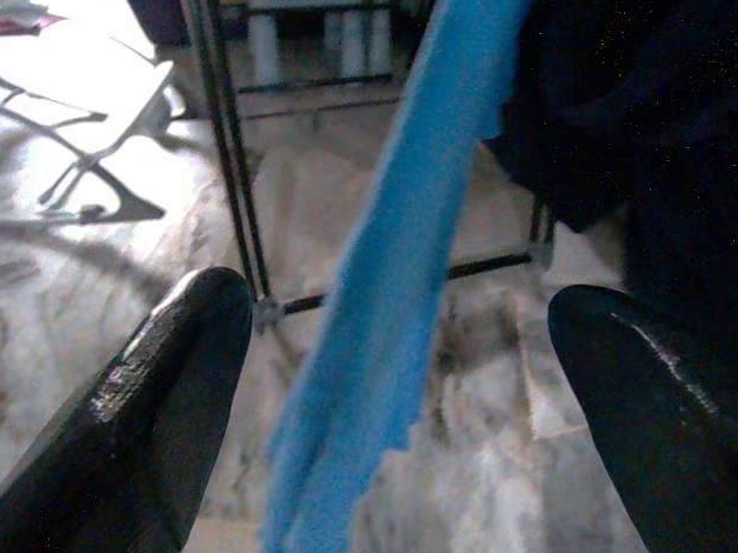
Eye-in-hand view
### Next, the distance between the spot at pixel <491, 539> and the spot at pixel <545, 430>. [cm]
19.2 centimeters

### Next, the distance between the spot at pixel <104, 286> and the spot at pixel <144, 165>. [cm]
33.4 centimeters

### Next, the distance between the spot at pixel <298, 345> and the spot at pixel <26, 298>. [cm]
48.7 centimeters

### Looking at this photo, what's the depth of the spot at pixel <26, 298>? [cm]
83.3 centimeters

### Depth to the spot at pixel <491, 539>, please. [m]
0.642 meters

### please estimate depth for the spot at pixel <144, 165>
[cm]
105.8 centimeters

